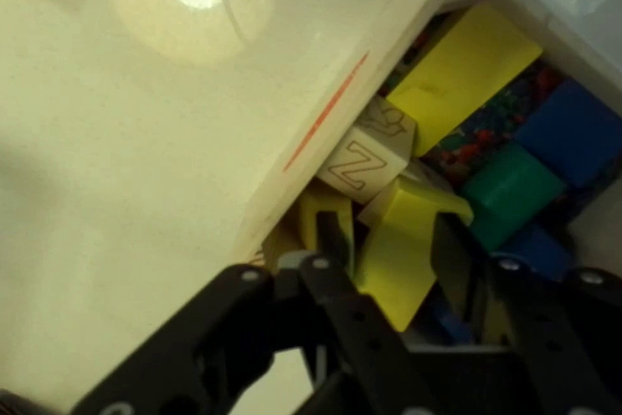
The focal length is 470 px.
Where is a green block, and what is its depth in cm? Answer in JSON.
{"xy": [509, 193], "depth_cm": 17.9}
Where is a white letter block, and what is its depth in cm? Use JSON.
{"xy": [363, 161], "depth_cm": 16.7}
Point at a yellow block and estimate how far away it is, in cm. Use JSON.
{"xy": [408, 244], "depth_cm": 17.1}
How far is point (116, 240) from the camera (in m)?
0.239
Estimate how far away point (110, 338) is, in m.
0.266
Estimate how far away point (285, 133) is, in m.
0.211
